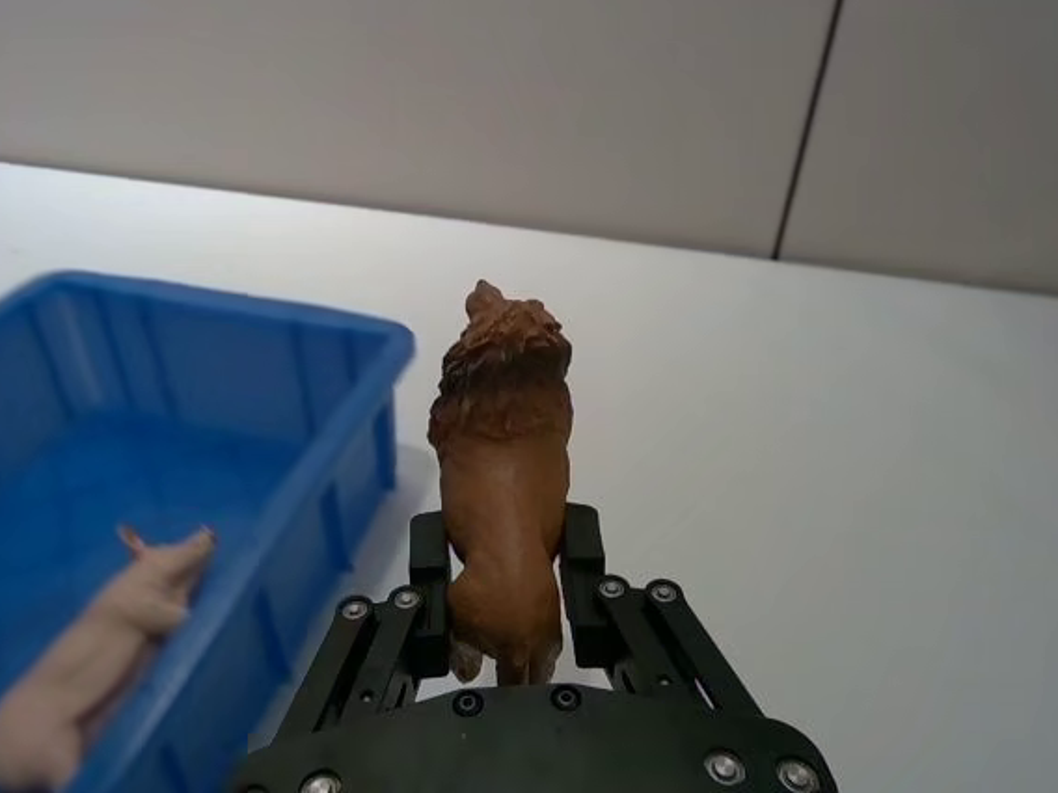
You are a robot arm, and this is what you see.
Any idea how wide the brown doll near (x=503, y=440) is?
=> 1.1in
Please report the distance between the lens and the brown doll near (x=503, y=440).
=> 6.5in
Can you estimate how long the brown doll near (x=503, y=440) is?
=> 3.1in
